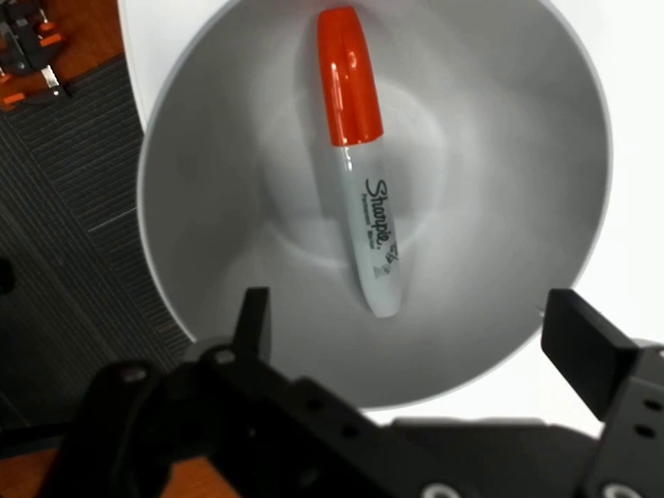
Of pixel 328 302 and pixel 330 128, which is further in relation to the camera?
pixel 328 302

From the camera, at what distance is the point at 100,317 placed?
3.424ft

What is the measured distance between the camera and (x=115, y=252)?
1.00m

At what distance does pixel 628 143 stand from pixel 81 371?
1.12 meters

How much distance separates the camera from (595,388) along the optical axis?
134 mm

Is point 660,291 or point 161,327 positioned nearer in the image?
point 660,291

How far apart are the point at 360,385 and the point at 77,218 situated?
0.90 metres

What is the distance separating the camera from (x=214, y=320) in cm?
20.2

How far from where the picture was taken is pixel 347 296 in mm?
259

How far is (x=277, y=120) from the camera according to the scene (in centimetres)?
22.6

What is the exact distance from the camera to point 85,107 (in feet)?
2.94

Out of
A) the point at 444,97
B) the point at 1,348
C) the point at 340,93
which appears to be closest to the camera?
the point at 340,93

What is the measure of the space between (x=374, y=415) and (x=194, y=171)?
192mm

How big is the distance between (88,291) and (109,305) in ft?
0.16

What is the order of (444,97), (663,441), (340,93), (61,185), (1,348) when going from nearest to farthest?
(663,441) < (340,93) < (444,97) < (61,185) < (1,348)

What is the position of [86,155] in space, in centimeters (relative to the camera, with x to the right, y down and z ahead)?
(-45.6, -17.3, 92.6)

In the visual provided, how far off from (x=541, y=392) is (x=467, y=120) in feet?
0.61

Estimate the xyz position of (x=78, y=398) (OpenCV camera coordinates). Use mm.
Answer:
(-564, 332, 1105)

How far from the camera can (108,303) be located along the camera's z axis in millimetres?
1034

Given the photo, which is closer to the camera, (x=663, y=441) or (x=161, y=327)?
(x=663, y=441)

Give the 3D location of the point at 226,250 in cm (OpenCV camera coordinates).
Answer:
(-4.6, 0.1, 22.0)

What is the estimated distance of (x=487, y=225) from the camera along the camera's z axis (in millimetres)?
248

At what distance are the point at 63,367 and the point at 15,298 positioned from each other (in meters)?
0.18
